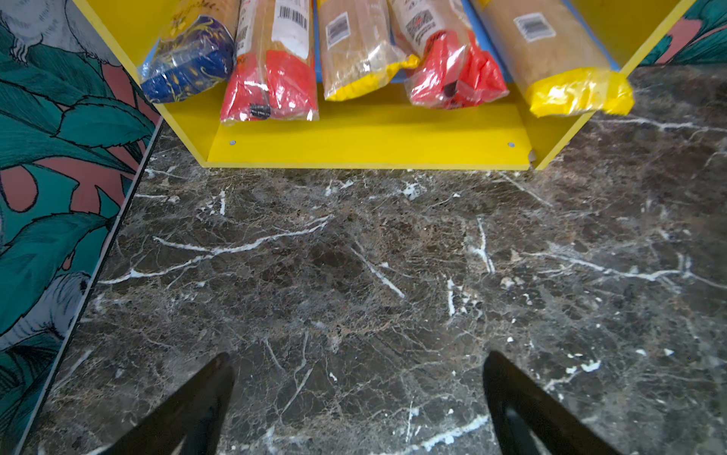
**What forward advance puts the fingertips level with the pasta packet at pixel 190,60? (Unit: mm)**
approx. 184 mm

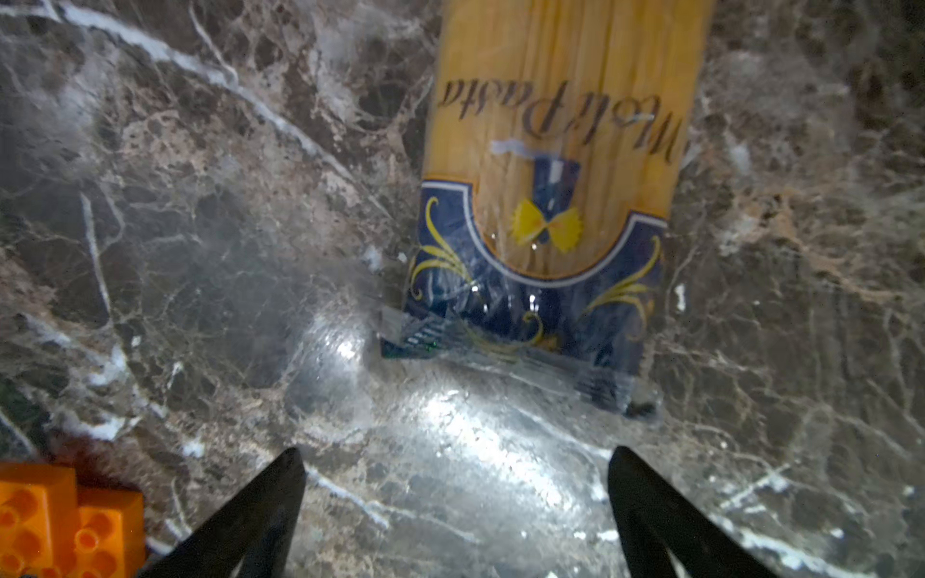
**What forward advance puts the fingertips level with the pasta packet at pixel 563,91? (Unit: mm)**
approx. 30 mm

